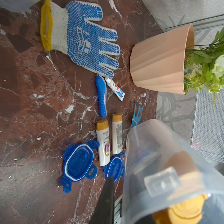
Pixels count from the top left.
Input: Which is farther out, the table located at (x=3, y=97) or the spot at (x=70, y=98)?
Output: The spot at (x=70, y=98).
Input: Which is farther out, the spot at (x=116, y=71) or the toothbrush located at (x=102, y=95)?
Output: The spot at (x=116, y=71).
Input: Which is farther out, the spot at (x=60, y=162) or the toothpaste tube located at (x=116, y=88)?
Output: The toothpaste tube located at (x=116, y=88).
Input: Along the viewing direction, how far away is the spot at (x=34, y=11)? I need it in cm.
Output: 21.4 cm.
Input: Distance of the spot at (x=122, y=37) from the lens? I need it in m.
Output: 0.400 m.
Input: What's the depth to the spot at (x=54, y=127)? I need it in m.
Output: 0.260 m.
